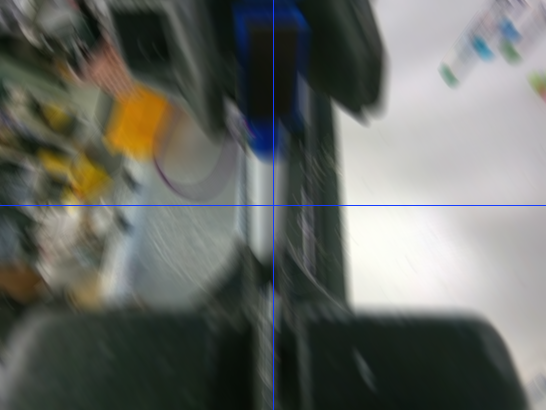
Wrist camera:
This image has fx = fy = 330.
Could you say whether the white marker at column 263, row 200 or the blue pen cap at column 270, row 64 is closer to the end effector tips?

The white marker

